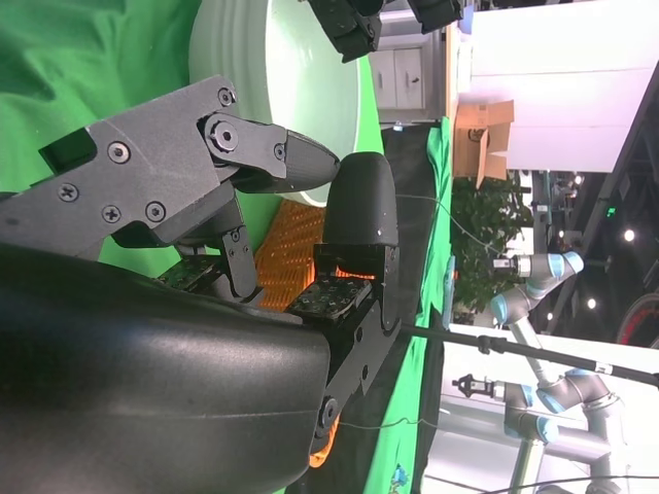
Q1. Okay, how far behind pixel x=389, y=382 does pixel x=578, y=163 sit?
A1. 1.53 metres.

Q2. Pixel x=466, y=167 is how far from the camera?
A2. 2.29 metres.

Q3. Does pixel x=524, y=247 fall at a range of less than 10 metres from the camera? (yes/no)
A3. Yes.

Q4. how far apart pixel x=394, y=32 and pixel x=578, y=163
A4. 1.40 metres.

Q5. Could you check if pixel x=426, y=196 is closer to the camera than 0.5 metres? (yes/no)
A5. No.

